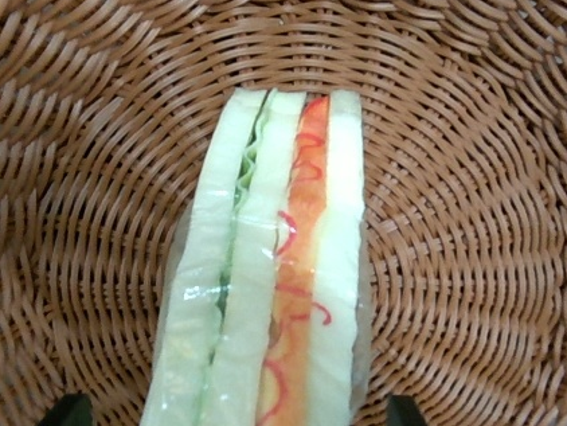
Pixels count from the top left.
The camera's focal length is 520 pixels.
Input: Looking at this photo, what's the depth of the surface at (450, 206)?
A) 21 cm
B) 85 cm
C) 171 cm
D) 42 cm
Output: A)
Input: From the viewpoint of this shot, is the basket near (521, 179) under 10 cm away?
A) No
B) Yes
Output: A)
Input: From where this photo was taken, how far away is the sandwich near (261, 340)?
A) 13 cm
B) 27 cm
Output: A)
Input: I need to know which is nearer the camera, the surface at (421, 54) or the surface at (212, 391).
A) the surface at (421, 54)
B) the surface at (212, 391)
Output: B)
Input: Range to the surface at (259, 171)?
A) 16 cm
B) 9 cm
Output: A)
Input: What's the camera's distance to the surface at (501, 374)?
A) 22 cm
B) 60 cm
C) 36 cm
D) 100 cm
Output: A)
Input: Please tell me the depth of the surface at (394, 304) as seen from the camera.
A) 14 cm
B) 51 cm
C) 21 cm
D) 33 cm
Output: C)
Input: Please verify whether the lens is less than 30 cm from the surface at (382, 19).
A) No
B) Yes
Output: B)
